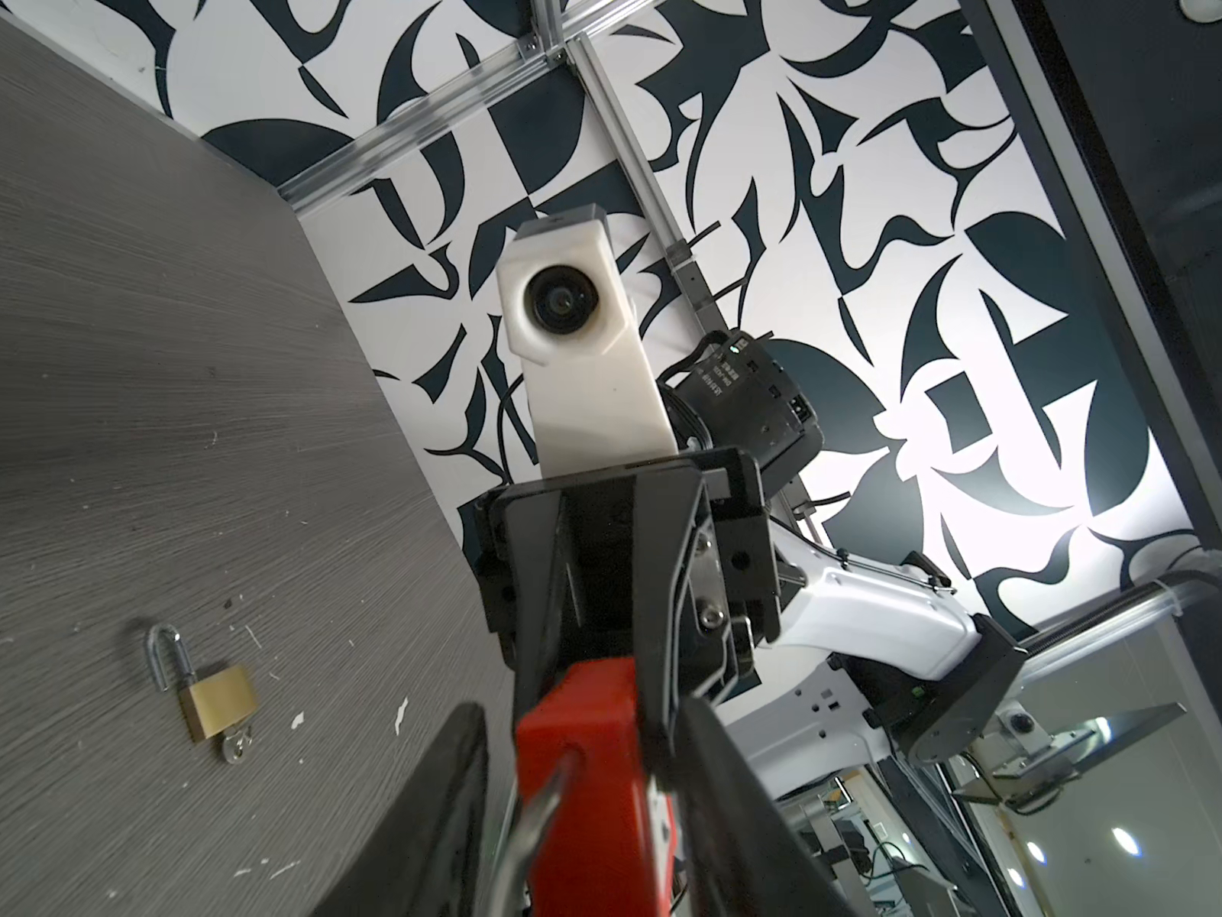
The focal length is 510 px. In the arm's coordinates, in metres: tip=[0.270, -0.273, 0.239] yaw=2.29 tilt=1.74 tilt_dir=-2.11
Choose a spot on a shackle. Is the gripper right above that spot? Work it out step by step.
Shackle: at (540, 801)
Where the gripper would land: (571, 735)
Gap right in the image ~ -0.002 m
Gap up in the image ~ -0.013 m
Image right, in the arm's axes = (cos(yaw), sin(yaw)) = (cos(2.29), sin(2.29)) = (-0.659, 0.752)
Image up, in the arm's axes = (-sin(yaw), cos(yaw)) = (-0.752, -0.659)
Move = gap right * image right + gap up * image up = -0.002 * (-0.659, 0.752) + (-0.013) * (-0.752, -0.659) = (0.011, 0.007) m
Goal = tip + move = (0.270, -0.273) + (0.011, 0.007) = (0.281, -0.266) m
Distance to move = sqrt(0.011**2 + 0.007**2) = 0.013 m
Lined up (within 0.02 m)? 0.013 < 0.02, so yes
